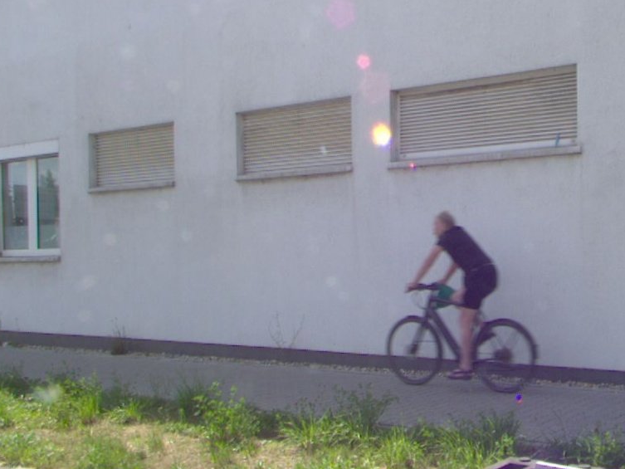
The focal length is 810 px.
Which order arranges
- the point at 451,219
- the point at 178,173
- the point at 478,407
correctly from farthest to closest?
1. the point at 178,173
2. the point at 451,219
3. the point at 478,407

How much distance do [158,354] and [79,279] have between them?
2.20 meters

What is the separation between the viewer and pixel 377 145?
9849 mm

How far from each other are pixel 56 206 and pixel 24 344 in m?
2.31

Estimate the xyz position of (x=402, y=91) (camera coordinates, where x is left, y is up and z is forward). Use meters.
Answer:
(-1.08, 1.63, 9.72)

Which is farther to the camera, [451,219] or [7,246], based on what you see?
[7,246]

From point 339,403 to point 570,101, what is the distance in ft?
12.6

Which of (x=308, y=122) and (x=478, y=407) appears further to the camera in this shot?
(x=308, y=122)

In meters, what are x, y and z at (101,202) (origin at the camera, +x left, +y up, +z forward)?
(3.15, 0.45, 13.35)

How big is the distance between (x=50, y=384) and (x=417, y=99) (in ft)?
16.4

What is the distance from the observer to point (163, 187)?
40.7 feet

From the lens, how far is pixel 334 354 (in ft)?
33.6

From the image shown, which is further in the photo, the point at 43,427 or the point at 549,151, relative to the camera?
the point at 549,151

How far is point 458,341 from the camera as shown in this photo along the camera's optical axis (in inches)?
323

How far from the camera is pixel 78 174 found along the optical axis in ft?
45.3

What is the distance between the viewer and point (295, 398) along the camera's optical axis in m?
8.07

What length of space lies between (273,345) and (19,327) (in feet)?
19.2

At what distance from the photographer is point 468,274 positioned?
8.36 metres

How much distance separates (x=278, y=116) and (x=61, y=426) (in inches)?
201

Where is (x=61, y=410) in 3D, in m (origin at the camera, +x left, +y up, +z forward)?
(2.14, -1.49, 7.58)

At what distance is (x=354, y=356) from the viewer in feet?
32.9

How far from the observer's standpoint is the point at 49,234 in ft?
48.1

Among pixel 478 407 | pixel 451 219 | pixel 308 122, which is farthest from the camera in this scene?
pixel 308 122
